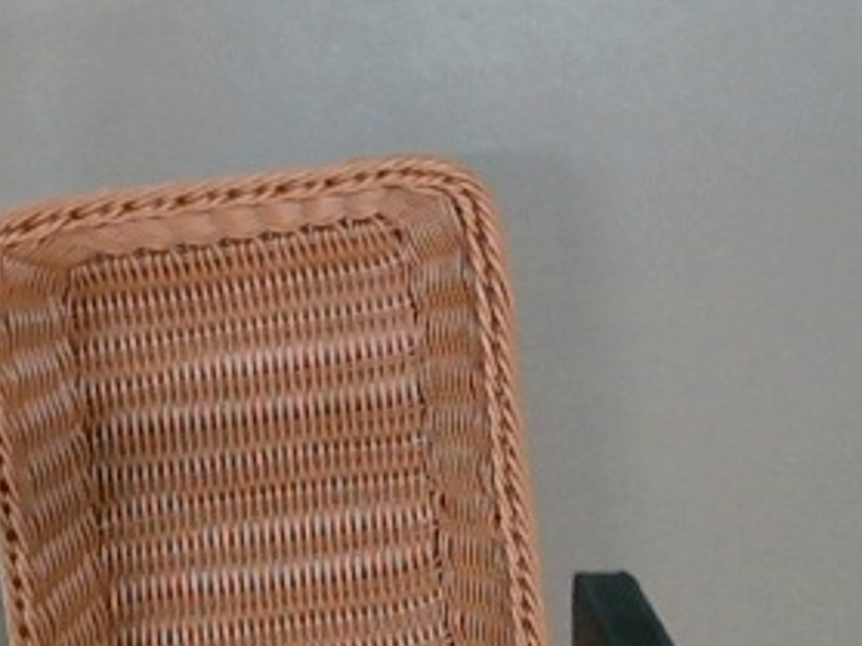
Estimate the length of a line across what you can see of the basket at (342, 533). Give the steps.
Actual size ≈ 24.2 cm
Edges: (2, 574), (530, 511)
Size in pixels = sqrt((530 - 2)^2 + (574 - 511)^2) = 532 px
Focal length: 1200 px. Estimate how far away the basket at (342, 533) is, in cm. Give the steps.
Distance = focal length * actual size / size in pixels = 1200 * 24.2 / 532 = 54.6 cm
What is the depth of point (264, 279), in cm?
59.4
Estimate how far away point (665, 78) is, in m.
0.593
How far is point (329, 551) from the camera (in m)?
0.600
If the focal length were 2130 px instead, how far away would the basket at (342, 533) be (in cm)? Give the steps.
Distance = focal length * actual size / size in pixels = 2130 * 24.2 / 532 = 96.9 cm
